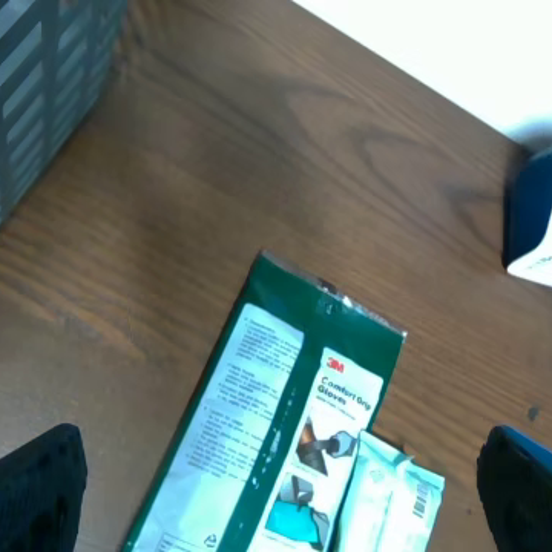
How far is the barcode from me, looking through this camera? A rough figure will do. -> About 0.38 metres.
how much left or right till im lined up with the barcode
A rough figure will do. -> Roughly 0.11 metres to the right.
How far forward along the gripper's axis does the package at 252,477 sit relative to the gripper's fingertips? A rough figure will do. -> That'd be 0.17 metres.
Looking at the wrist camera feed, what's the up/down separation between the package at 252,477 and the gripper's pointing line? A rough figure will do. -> Move 0.20 metres down.
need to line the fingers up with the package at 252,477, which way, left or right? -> Left, no doubt.
